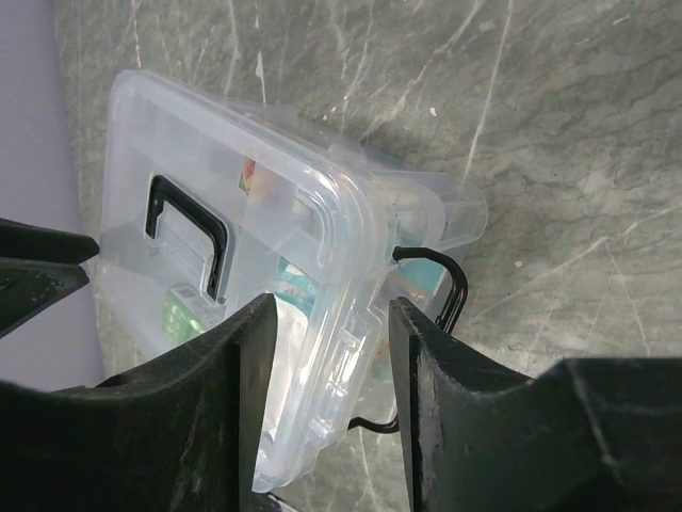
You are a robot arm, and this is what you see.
Query: Side of the black side handle at (164, 191) with respect to the end effector: left or right?
Result: left
Query: What is the projected distance from the fingertips to the black side handle at (164, 191) along the approach direction? [cm] Roughly is fine.
Result: 9 centimeters
